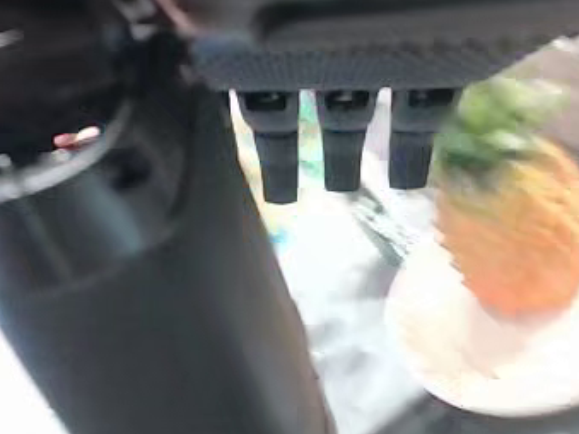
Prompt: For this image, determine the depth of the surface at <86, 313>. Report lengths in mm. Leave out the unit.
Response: 61

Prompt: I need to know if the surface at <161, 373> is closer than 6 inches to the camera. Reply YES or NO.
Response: YES

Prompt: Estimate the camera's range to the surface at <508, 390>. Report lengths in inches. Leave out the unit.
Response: 12.4

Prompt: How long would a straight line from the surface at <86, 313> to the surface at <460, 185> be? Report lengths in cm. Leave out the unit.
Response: 31.1

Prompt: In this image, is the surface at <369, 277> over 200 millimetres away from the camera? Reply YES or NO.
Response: YES

